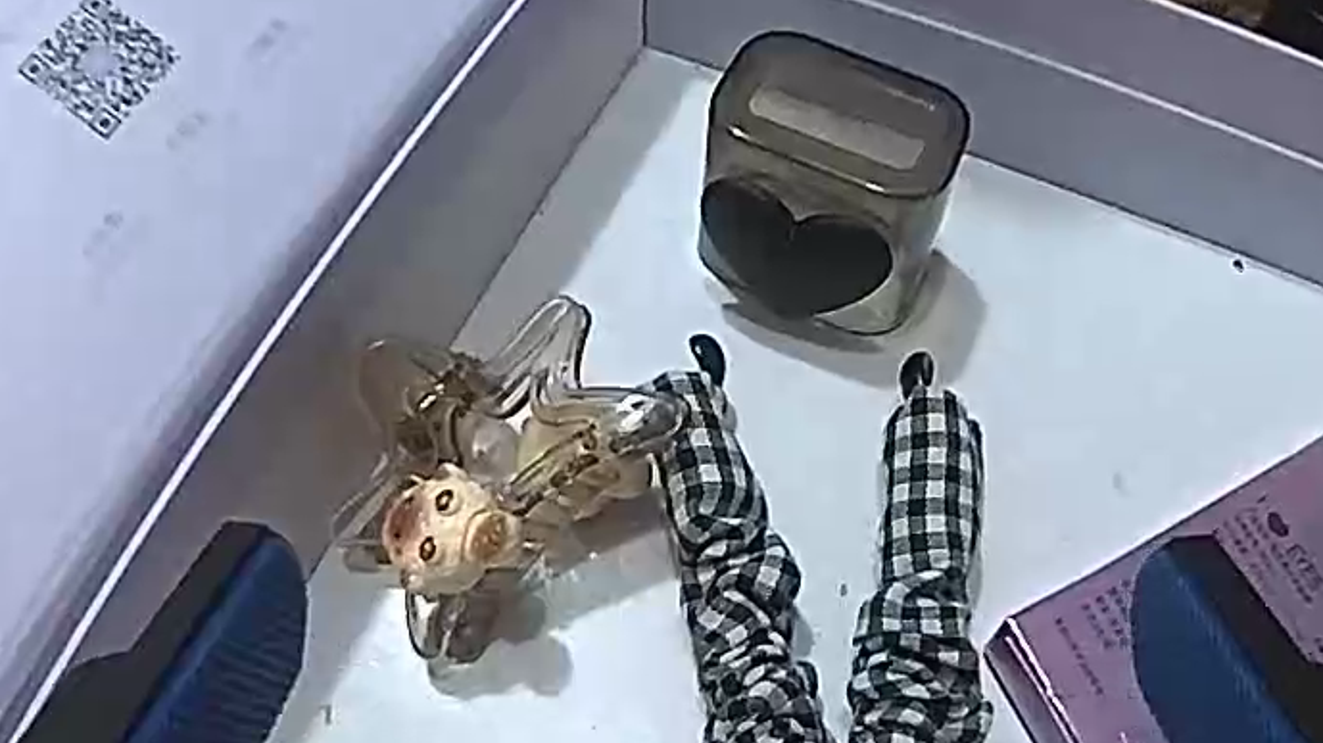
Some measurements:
Prompt: Working leftmost-first in the camera view, which should be grasped before the other, the black heart at (x=834, y=210) or the small pig charm at (x=484, y=473)?
1: the black heart
2: the small pig charm
Response: 2

Prompt: The black-and-white gingham fabric headband at (x=922, y=684) lands on which side, left or right, if the image is flipped top-to-bottom?
1: right
2: left
Response: 1

Prompt: Suppose the photo is turned upside down. Does the small pig charm at (x=484, y=473) end up nearer the top than the black-and-white gingham fabric headband at (x=922, y=684)?
1: no
2: yes
Response: 1

Prompt: Does a push to the left in the image carry the small pig charm at (x=484, y=473) away from or toward the black-and-white gingham fabric headband at (x=922, y=684)?
1: toward
2: away from
Response: 2

